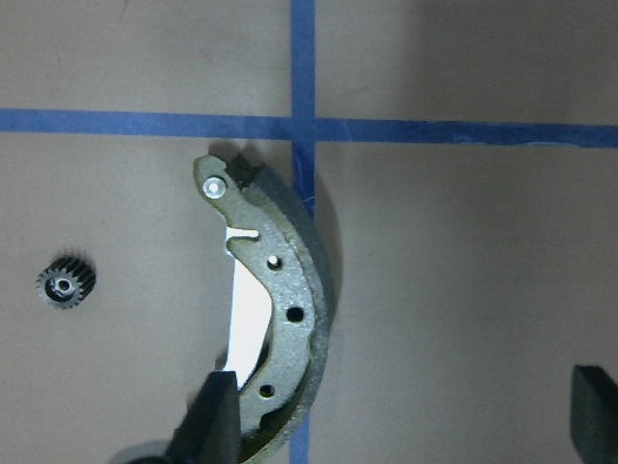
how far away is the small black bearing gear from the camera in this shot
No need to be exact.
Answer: 25 centimeters
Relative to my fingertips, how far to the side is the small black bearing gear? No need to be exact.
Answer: left 14 centimeters
